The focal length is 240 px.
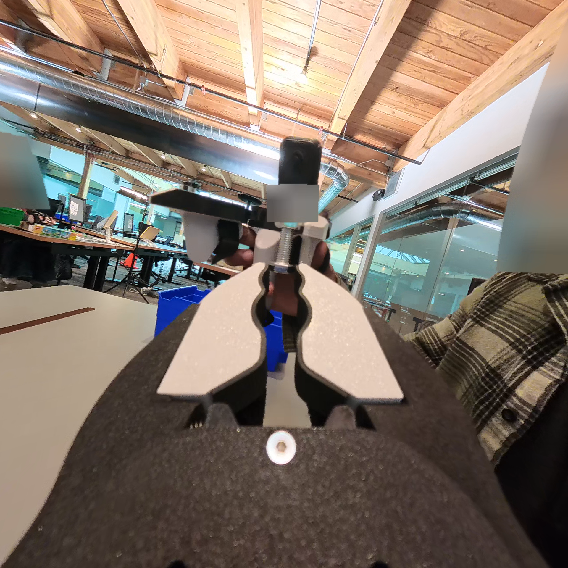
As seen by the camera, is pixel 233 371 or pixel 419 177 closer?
pixel 233 371

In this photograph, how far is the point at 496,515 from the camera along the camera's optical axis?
44 millimetres

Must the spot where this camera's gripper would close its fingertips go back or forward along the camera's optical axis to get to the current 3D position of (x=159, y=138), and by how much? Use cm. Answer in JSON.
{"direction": "forward", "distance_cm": 395.8}

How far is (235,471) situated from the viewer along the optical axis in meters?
0.046

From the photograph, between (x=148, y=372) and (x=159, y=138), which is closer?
(x=148, y=372)

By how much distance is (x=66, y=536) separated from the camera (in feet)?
0.125

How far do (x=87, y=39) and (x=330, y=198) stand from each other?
4205 millimetres

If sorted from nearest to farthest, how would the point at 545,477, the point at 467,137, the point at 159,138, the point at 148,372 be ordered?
1. the point at 148,372
2. the point at 545,477
3. the point at 467,137
4. the point at 159,138

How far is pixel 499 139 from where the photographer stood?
210.9 cm

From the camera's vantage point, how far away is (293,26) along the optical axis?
2.477m

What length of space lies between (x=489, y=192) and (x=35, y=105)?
7.185 metres

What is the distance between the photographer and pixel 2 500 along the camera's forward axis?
0.172 metres

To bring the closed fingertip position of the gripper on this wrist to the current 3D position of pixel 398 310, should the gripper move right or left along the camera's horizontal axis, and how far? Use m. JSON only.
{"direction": "right", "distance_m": 1.833}

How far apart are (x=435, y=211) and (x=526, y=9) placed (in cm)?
210.6

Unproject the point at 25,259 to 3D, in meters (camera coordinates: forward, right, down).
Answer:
(2.209, -2.393, -0.224)

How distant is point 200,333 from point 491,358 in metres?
0.326

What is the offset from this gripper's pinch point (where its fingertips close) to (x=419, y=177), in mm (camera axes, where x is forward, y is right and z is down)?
(3057, 1827, -1423)

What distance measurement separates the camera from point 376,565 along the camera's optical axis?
37mm

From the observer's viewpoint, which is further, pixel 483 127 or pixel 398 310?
pixel 398 310

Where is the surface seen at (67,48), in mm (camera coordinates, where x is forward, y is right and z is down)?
(3468, -3153, -3420)

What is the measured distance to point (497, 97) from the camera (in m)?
2.245

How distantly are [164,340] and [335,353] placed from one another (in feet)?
0.182

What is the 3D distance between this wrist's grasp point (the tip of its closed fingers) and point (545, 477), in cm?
27.4

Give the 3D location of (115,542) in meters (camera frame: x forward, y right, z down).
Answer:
(0.038, -0.027, 0.041)

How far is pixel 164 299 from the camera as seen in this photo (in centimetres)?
48.6

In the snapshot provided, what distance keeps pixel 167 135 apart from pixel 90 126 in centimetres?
137.1

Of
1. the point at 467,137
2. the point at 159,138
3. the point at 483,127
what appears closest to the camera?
the point at 483,127
